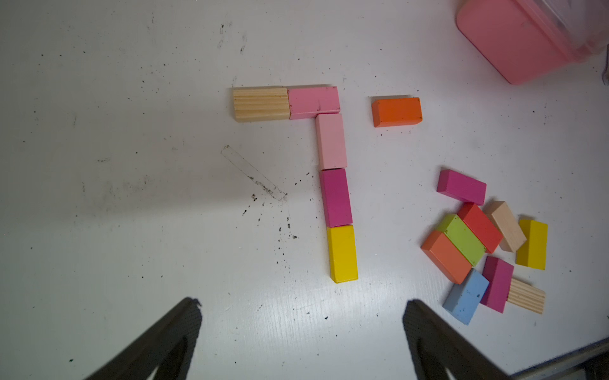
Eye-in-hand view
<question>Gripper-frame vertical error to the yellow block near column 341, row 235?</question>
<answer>For the arm to point straight at the yellow block near column 341, row 235, its up/down shift in the tool frame is 0.064 meters down.</answer>
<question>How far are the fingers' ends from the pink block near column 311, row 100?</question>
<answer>Close to 0.209 meters.</answer>
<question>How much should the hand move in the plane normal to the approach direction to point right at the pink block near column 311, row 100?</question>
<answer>To center the pink block near column 311, row 100 on the tool axis, the gripper moves 0.010 meters to the right and 0.063 meters up.</answer>
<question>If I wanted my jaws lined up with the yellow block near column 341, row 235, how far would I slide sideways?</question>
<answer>0.043 meters to the right to line up with the yellow block near column 341, row 235.</answer>
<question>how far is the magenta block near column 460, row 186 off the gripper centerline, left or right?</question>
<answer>Roughly 0.202 meters to the right for the magenta block near column 460, row 186.</answer>
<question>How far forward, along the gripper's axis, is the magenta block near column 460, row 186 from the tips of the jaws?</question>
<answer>About 0.182 meters along the axis.</answer>
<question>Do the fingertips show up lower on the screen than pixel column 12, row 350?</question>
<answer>No.</answer>
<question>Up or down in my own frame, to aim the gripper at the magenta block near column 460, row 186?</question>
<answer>In the tool frame, the vertical direction toward the magenta block near column 460, row 186 is down.</answer>
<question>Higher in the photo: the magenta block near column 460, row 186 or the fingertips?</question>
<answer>In the photo, the magenta block near column 460, row 186 appears higher than the fingertips.</answer>
